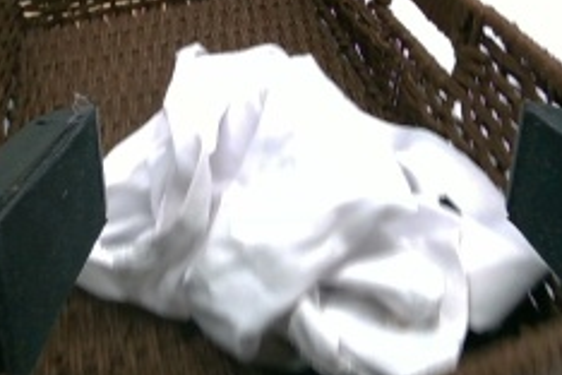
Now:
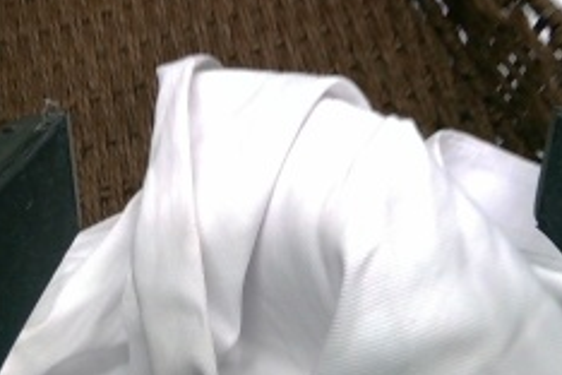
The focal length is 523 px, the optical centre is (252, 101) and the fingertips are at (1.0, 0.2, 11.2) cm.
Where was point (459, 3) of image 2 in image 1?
[366, 46]
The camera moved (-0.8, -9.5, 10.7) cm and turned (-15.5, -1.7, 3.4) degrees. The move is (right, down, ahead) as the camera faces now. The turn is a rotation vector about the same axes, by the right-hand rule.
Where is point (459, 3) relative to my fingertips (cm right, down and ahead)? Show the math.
In image 1: (366, 46)
Lens distortion: small
Corrected for the turn = (366, 46) rotated by (15.5, 1.7, -3.4) degrees = (383, -114)
Shift in y = -114 − 3 = -117 px
Pixels from centre = -114 − 101 = -215 px
Depth = (focal length × move down − pixels from centre × move ahead) ÷ shift = (523 × (-9.5) − (-215) × 10.7) ÷ (-117) = (-4968.5 − (-2300.5)) ÷ (-117) = -2668 ÷ (-117) = 22.8 cm
Right of the camera = (x − centre x) × depth ÷ focal length = (459 − 252) × 22.8 ÷ 523 = 9.0 cm
Down from the camera = (y − centre y) × depth ÷ focal length = (3 − 101) × 22.8 ÷ 523 = -4.3 cm
Offset = (right, down, depth) − fingertips = (9.0, -4.3, 22.8) − (1.0, 0.2, 11.2) = (8.0, -4.5, 11.6) cm
Between the fingers? no
